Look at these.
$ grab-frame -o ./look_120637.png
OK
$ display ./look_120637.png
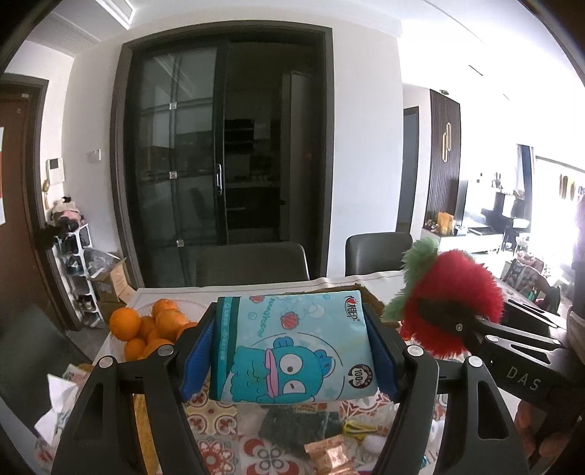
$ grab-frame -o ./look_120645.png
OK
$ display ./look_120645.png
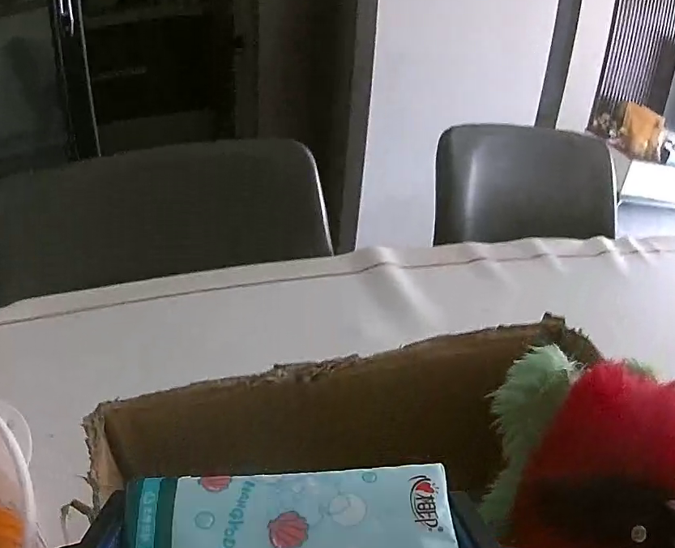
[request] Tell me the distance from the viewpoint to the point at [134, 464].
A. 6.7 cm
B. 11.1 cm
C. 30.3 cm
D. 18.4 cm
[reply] D.
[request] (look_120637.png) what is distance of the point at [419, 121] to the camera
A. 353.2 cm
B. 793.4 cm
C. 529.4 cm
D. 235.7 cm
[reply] D.
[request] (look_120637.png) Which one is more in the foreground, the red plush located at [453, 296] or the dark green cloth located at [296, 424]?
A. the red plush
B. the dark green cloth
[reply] A.
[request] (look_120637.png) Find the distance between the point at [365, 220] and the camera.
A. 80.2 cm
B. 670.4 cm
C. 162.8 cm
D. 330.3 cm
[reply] C.
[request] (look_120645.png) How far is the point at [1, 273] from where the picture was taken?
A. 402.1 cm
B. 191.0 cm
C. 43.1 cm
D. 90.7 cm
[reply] C.
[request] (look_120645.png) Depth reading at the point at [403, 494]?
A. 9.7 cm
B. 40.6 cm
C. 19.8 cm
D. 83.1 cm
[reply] A.
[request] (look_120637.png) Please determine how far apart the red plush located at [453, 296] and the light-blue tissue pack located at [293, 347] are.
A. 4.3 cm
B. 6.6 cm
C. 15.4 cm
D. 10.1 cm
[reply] D.
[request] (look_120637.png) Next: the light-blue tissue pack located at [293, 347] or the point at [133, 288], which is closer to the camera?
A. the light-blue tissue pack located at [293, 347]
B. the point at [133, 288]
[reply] A.
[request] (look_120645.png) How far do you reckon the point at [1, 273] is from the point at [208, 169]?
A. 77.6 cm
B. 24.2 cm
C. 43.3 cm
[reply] B.
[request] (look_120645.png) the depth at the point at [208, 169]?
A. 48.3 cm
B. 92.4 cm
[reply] A.
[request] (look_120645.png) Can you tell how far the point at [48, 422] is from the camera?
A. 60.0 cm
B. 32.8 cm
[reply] B.
